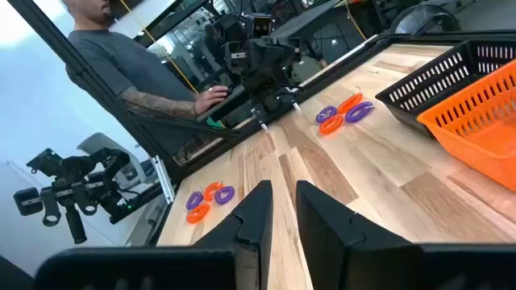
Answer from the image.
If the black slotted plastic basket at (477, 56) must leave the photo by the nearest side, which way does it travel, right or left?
Right.
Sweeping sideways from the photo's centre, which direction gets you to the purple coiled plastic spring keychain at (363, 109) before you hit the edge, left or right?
Right.
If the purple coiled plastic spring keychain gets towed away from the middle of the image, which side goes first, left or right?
Right.
